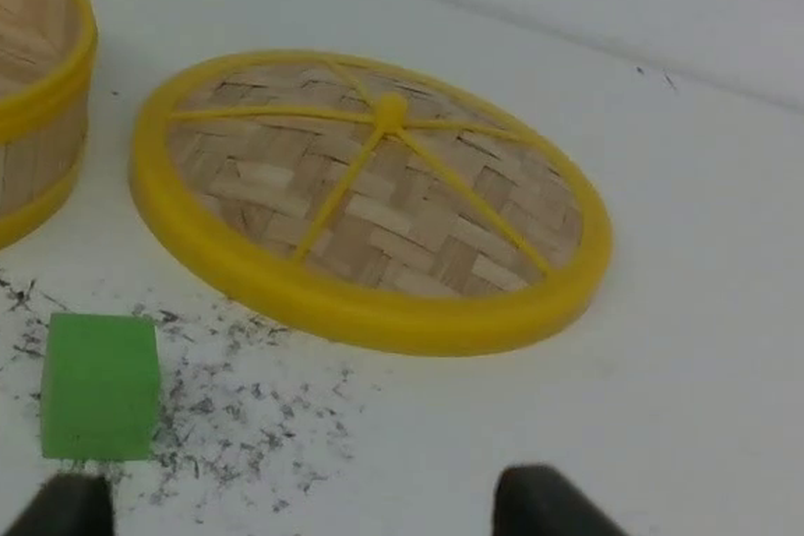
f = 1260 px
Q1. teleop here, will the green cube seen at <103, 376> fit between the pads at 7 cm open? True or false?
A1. True.

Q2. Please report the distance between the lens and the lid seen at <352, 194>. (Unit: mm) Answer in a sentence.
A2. The lid seen at <352, 194> appears at a camera distance of 529 mm.

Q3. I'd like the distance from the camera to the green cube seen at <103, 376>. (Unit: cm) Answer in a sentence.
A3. Measured from the camera, the green cube seen at <103, 376> is 40.0 cm away.

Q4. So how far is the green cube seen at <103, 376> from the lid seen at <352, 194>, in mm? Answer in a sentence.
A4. Between the green cube seen at <103, 376> and the lid seen at <352, 194>, the distance is 168 mm.

